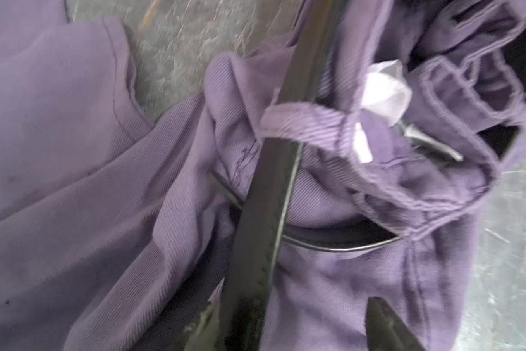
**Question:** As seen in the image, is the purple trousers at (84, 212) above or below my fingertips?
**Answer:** Above

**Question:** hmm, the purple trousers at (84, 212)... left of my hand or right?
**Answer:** Left

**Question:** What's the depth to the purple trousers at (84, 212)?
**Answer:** 16.8 cm

